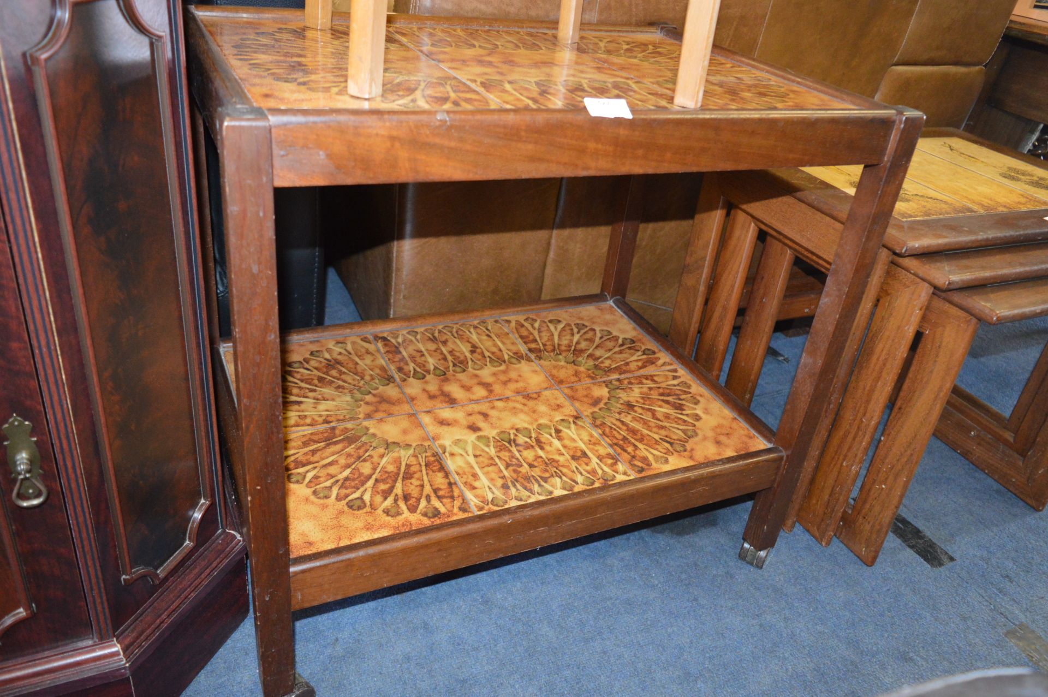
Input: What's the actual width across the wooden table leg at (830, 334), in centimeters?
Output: Just about 4 cm.
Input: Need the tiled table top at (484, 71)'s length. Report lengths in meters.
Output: Best guess, 0.64 m.
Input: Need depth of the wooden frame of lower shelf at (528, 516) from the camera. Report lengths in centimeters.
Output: Around 122 cm.
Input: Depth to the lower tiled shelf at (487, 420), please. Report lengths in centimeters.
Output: Looks like 138 cm.
